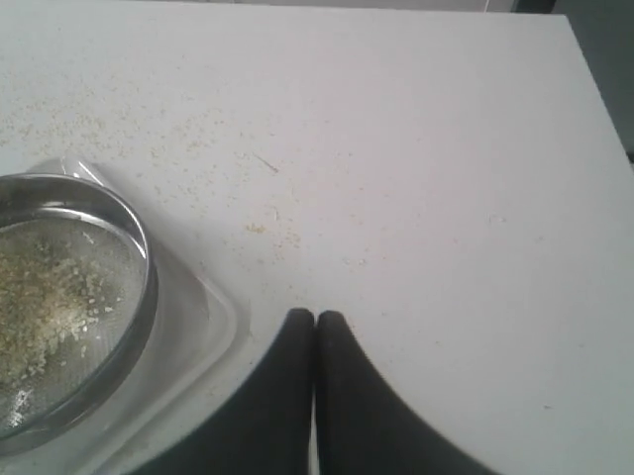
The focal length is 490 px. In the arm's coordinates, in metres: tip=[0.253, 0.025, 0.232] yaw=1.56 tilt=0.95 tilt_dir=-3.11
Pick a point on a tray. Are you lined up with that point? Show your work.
Tray: at (194, 331)
Where the gripper would land if lowered vertically: (325, 468)
Offset right in the picture: about -0.094 m
Offset up in the picture: about 0.088 m
Picture right, in the arm's axes = (cos(yaw), sin(yaw)) = (cos(1.56), sin(1.56)) = (0.011, 1.000)
Picture up, in the arm's axes = (-sin(yaw), cos(yaw)) = (-1.000, 0.011)
Move = offset right * picture right + offset up * picture up = -0.094 * (0.011, 1.000) + 0.088 * (-1.000, 0.011) = (-0.089, -0.093) m
Goal = tip + move = (0.253, 0.025) + (-0.089, -0.093) = (0.164, -0.068) m
Distance to move = sqrt((-0.089)^2 + (-0.093)^2) = 0.129 m
Lined up (within 0.02 m)? 0.129 >= 0.02, so no
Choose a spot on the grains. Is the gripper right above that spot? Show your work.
Grains: at (49, 297)
Where the gripper would land if lowered vertically: (325, 468)
Offset right in the picture: about -0.194 m
Offset up in the picture: about 0.104 m
Picture right, in the arm's axes = (cos(yaw), sin(yaw)) = (cos(1.56), sin(1.56)) = (0.011, 1.000)
Picture up, in the arm's axes = (-sin(yaw), cos(yaw)) = (-1.000, 0.011)
Move = offset right * picture right + offset up * picture up = -0.194 * (0.011, 1.000) + 0.104 * (-1.000, 0.011) = (-0.106, -0.193) m
Goal = tip + move = (0.253, 0.025) + (-0.106, -0.193) = (0.147, -0.168) m
Distance to move = sqrt((-0.106)^2 + (-0.193)^2) = 0.220 m
Lined up (within 0.02 m)? 0.220 >= 0.02, so no
